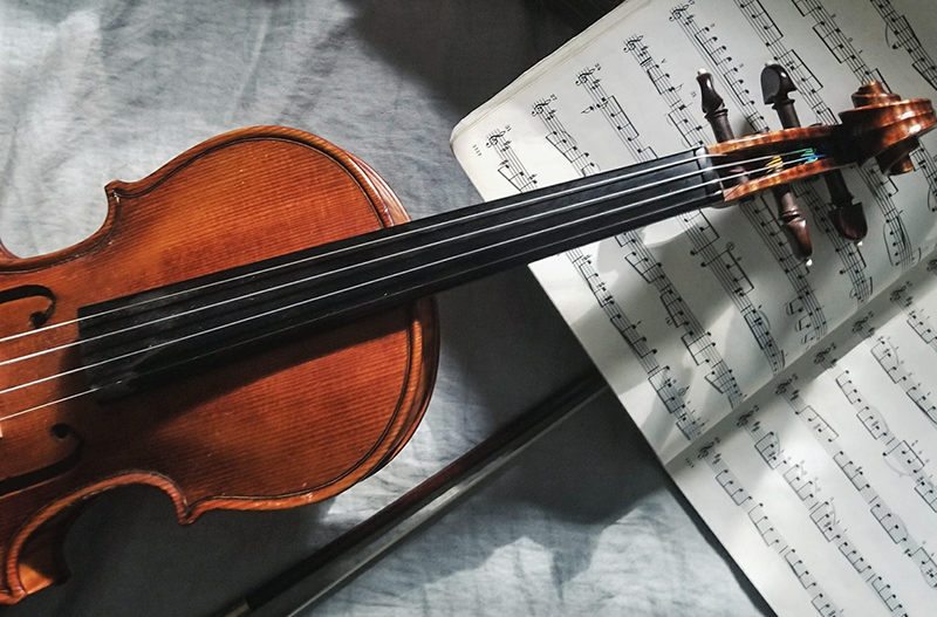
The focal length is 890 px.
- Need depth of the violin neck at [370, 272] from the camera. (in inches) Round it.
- The camera is 14 in from the violin neck at [370, 272].
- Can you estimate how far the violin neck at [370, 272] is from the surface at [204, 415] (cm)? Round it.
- ~9 cm
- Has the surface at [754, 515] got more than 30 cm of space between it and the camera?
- Yes.
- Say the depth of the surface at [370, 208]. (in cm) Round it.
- Roughly 38 cm from the viewpoint.
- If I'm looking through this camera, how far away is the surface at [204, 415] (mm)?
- It's about 369 mm away.
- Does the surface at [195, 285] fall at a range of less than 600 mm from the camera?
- Yes.
